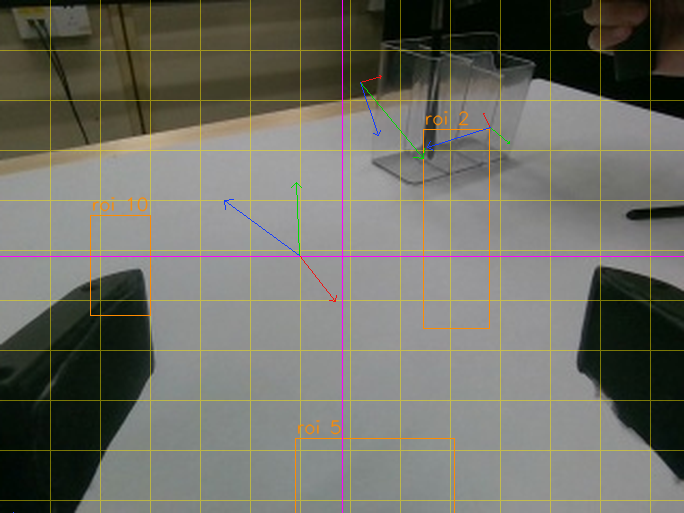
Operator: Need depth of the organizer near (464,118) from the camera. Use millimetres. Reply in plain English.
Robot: Estimated at 378mm.
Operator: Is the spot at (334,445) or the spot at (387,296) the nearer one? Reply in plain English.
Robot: I'd say the spot at (334,445).
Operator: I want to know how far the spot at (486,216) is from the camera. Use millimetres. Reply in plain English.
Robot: Looks like 349mm.
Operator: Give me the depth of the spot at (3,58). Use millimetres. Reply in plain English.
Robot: Estimated at 1130mm.
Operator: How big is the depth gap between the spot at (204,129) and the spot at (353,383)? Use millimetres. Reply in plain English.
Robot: It's 307mm farther away.
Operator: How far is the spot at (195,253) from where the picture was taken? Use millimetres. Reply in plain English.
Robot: 291mm or so.
